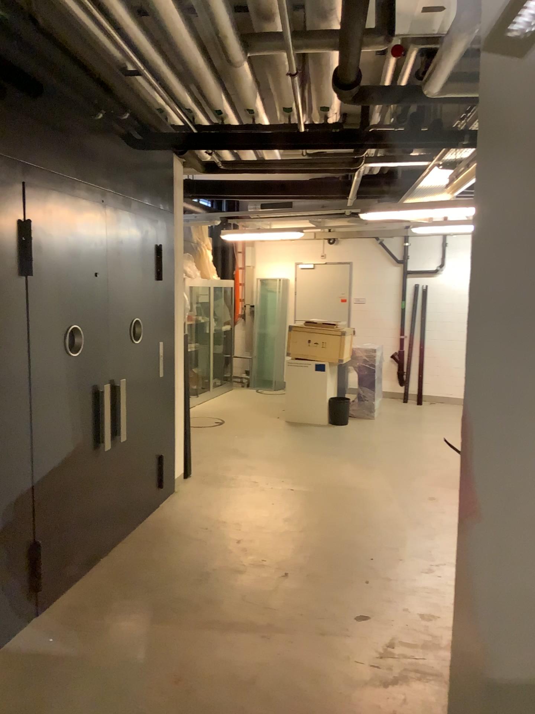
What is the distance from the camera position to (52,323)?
8.75ft

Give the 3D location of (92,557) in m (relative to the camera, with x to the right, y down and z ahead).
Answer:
(-1.17, 1.40, 3.98)

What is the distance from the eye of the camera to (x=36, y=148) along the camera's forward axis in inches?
93.1

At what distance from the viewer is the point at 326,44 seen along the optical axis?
2.69m

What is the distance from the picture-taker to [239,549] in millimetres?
4219

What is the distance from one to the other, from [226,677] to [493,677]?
0.36 metres

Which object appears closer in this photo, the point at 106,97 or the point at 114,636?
the point at 106,97

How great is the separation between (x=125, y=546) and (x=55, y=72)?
10.3 feet

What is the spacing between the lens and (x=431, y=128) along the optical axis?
7.32 ft

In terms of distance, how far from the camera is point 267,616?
3395 millimetres

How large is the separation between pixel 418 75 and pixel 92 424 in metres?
2.94

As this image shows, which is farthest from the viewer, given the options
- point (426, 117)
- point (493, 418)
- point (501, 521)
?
point (426, 117)

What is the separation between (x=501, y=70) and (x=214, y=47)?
7.83ft

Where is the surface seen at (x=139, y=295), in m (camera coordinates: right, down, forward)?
(-1.00, -0.42, 4.68)

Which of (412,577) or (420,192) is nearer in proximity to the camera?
(420,192)

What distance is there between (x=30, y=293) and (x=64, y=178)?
1.65 ft

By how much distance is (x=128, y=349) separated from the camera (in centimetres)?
455

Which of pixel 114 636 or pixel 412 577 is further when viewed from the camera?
pixel 412 577

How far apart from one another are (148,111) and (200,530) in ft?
10.5

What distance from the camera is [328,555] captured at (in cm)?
415

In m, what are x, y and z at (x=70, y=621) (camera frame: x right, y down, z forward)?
(-1.09, 1.51, 3.29)

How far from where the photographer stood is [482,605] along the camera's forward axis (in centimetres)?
84

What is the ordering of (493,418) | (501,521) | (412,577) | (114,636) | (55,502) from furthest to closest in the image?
(412,577)
(55,502)
(114,636)
(493,418)
(501,521)
